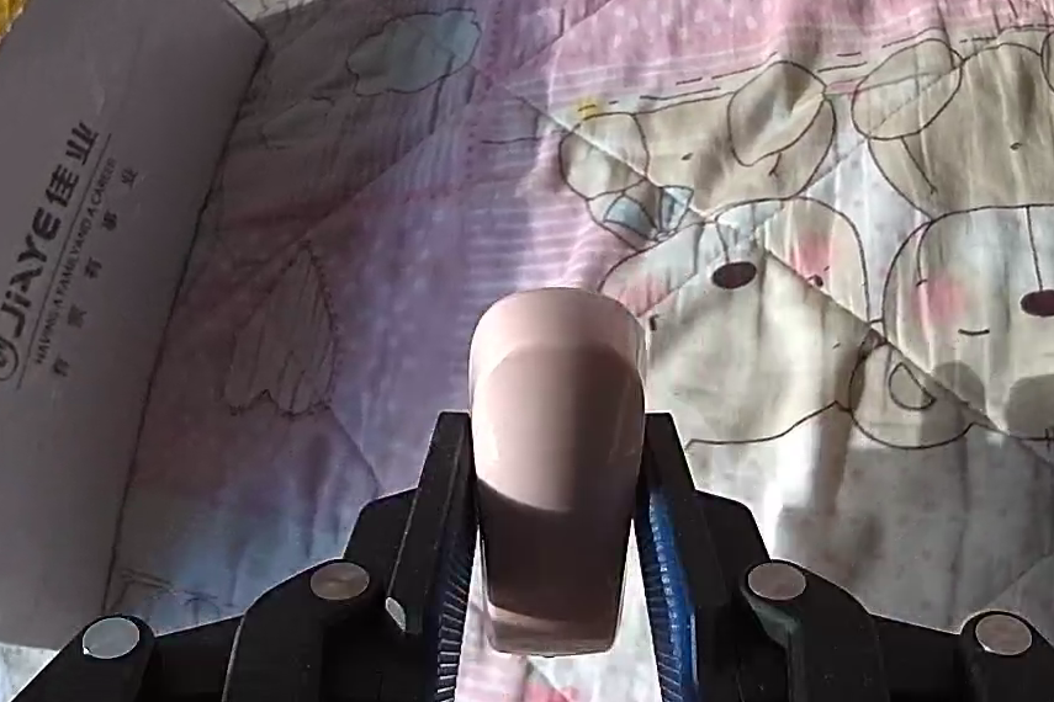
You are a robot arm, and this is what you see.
(1) Measure the width of the pink case seen at (554,472) from the image. Report lengths in millimeters. Digits only.
Solution: 23
(2) Let me know the depth of the pink case seen at (554,472). Report lengths in millimeters. Digits only.
Solution: 99
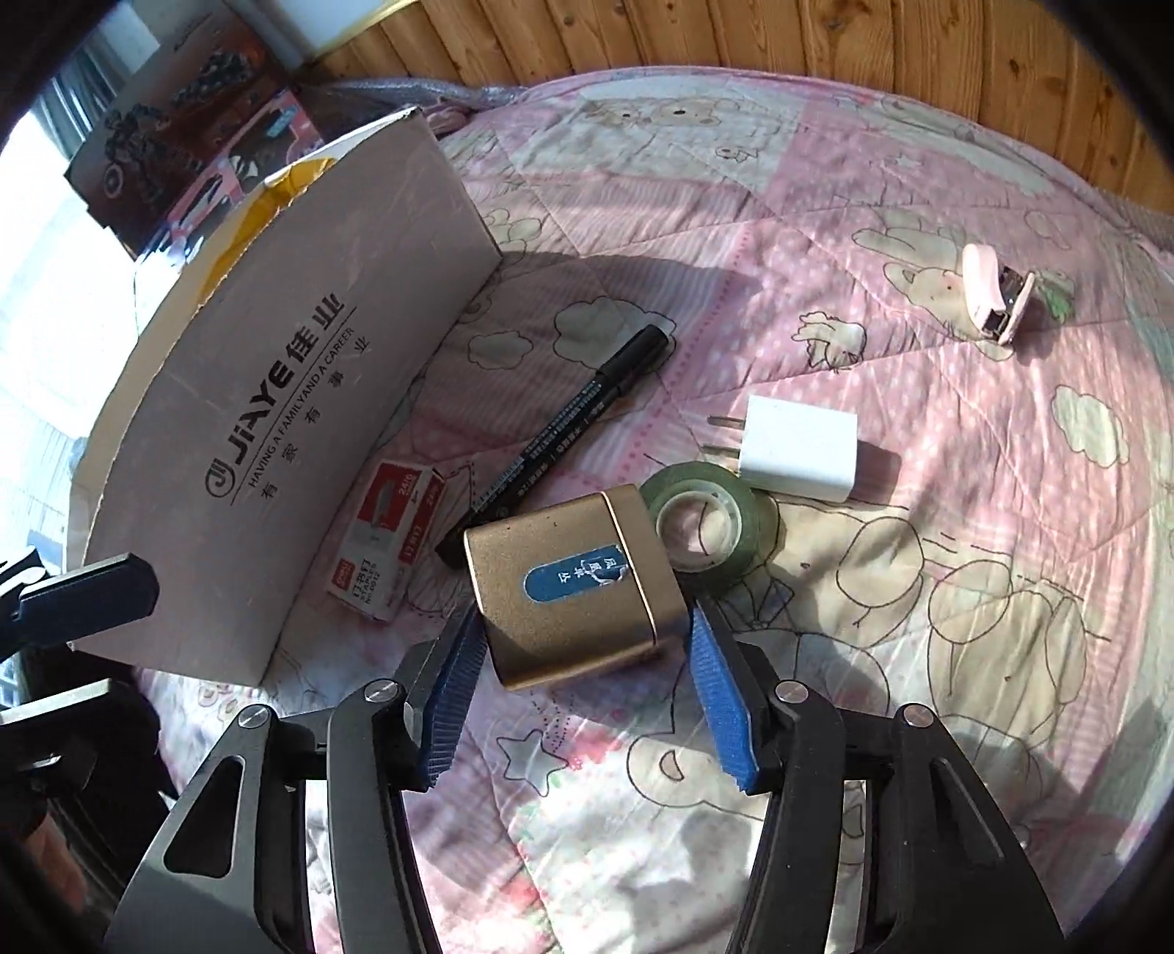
(3) Measure the width of the flat gold metal tin seen at (565,587) from the image. Report lengths in millimeters. Digits only.
Solution: 50
(4) Let me know the depth of the flat gold metal tin seen at (565,587). Report lengths in millimeters. Digits only.
Solution: 114
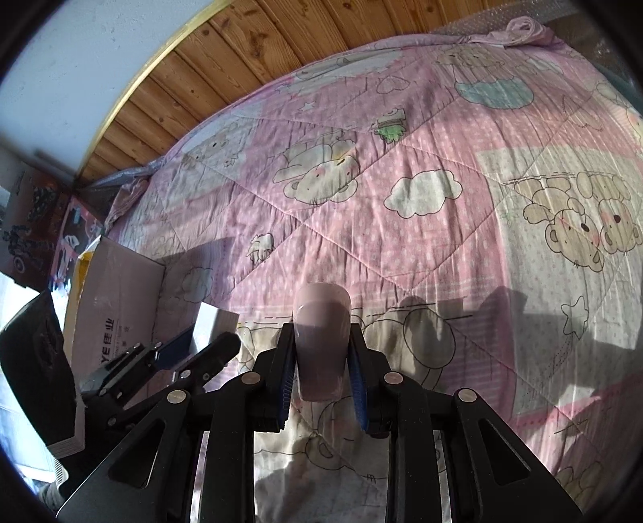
(5) Measure the width of the nail clipper seen at (320,346) from the image. Report lengths in millimeters. Digits only.
Solution: 22
(6) Let me know the depth of the nail clipper seen at (320,346). Report lengths in millimeters. Digits only.
Solution: 100
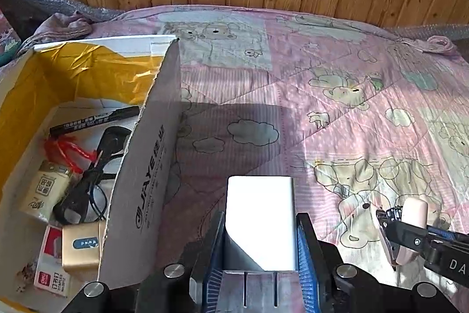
(7) Measure the width of the white charger seen at (260,221) from the image. Report lengths in millimeters. Digits only.
Solution: 30
(8) Let me know the depth of the cardboard box seen at (142,186). Report lengths in millimeters. Digits only.
Solution: 203
